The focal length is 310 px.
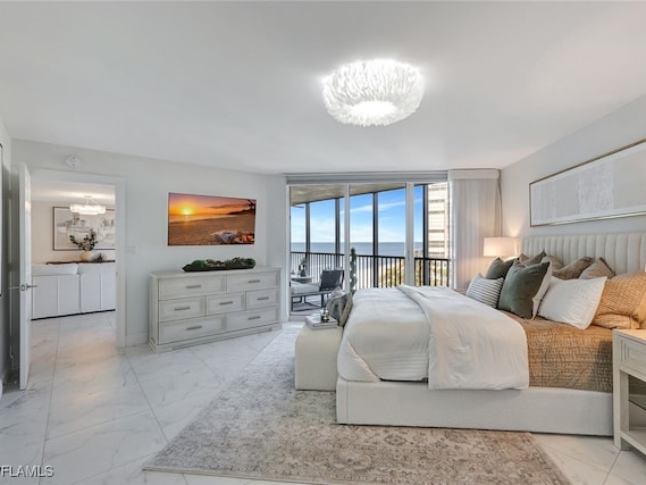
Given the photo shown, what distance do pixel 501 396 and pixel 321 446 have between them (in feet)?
3.88

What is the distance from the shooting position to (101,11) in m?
1.46

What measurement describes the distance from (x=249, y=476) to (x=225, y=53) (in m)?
2.28

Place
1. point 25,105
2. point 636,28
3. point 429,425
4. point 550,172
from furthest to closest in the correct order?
point 550,172, point 25,105, point 429,425, point 636,28

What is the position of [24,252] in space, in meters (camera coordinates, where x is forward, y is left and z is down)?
(2.77, 2.51, 0.09)

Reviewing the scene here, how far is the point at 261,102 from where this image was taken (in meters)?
2.33

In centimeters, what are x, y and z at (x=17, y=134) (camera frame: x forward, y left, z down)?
(314, 291, -103)

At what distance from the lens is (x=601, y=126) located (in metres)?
2.50

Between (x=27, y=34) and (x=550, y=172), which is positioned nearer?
(x=27, y=34)

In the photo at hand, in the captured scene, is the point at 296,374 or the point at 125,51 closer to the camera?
the point at 125,51

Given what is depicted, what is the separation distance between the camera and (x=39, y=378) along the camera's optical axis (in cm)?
295

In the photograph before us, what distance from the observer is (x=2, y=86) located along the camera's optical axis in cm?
219

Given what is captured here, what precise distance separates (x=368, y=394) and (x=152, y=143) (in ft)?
10.6

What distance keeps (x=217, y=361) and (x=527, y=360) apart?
2810 mm

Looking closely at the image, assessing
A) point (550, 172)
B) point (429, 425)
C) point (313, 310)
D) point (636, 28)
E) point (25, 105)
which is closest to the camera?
point (636, 28)

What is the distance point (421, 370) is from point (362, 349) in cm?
41

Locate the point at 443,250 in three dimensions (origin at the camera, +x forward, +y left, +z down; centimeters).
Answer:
(462, -183, 12)

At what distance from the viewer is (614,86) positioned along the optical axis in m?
1.98

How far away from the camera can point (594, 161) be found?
2.54 m

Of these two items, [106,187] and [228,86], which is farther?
[106,187]

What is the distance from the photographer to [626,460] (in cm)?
169

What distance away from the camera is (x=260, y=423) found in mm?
2152

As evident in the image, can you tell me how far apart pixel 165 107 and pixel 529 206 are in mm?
3879
